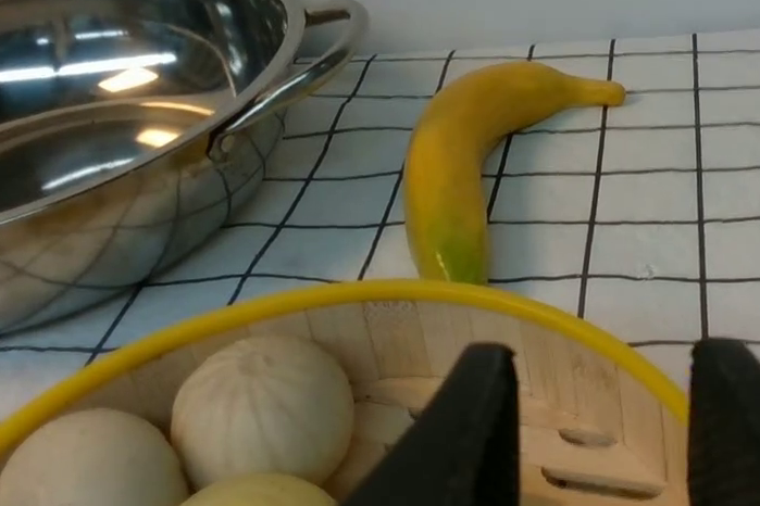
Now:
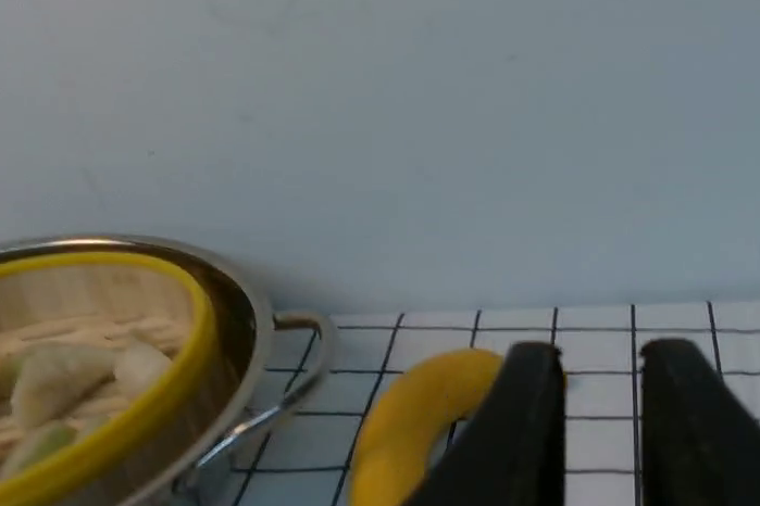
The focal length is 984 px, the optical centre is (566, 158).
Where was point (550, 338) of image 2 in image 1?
[608, 63]
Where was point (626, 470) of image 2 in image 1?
[687, 169]
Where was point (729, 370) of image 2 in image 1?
out of view
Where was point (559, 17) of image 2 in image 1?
out of view
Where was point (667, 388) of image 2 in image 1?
on the gripper
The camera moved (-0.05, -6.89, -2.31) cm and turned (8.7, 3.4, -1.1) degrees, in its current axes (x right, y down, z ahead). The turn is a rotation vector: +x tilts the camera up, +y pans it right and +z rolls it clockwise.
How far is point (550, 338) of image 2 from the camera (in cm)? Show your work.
Same point in image 1: (608, 63)
Lens distortion: small
Corrected for the turn = (608, 63) rotated by (-8.7, -3.4, 1.1) degrees = (550, 213)
Shift in y = 213 - 338 = -125 px
Pixels from centre = 213 - 158 = 55 px
Depth = (focal length · move down - pixels from centre · move ahead) / shift = (984 · (-6.89) - 55 · (-2.31)) / (-125) = (-6779.76 - (-127.05)) / (-125) = -6652.71 / (-125) = 53.2 cm
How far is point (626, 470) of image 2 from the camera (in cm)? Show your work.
Same point in image 1: (687, 169)
Lens distortion: small
Corrected for the turn = (687, 169) rotated by (-8.7, -3.4, 1.1) degrees = (628, 321)
Shift in y = 321 - 470 = -149 px
Pixels from centre = 321 - 158 = 163 px
Depth = (focal length · move down - pixels from centre · move ahead) / shift = (984 · (-6.89) - 163 · (-2.31)) / (-149) = (-6779.76 - (-376.53)) / (-149) = -6403.23 / (-149) = 43.0 cm
